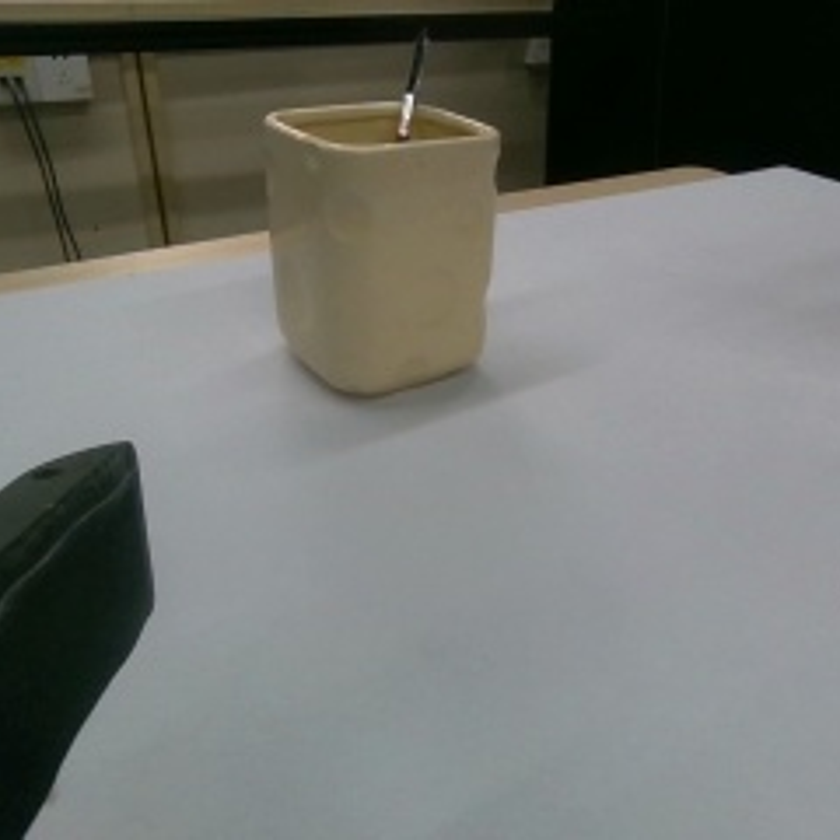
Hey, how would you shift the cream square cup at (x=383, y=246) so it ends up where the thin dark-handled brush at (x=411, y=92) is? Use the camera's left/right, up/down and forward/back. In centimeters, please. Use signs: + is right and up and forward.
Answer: [1.0, 8.2, 5.2]
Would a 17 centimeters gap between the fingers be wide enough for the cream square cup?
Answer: yes
